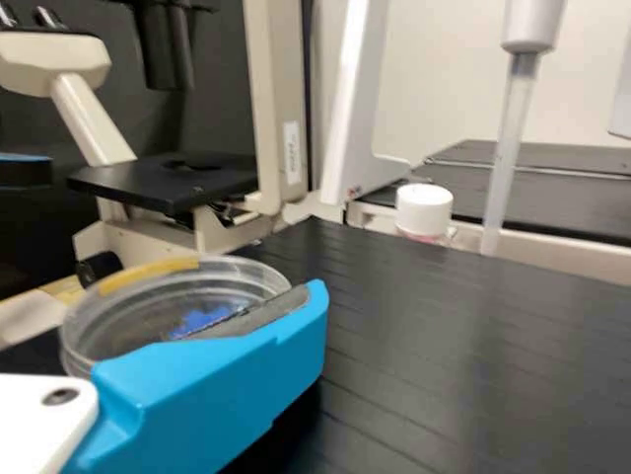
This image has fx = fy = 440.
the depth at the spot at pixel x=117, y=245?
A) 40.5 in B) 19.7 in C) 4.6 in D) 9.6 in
B)

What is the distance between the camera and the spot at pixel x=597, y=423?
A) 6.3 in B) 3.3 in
A)

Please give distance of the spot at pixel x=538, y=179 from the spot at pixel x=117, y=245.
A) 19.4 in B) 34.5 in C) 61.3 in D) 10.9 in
A)

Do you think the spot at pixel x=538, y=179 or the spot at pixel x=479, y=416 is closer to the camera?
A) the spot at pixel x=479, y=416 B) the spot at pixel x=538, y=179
A)

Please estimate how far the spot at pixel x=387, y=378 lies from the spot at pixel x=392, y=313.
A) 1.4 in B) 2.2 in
B)

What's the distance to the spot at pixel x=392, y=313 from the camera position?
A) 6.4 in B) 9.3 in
B)

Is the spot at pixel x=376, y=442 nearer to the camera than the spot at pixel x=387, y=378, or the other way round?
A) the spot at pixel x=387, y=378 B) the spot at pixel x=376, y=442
B)

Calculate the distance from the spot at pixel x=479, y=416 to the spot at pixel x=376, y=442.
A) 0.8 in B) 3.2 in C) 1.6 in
C)

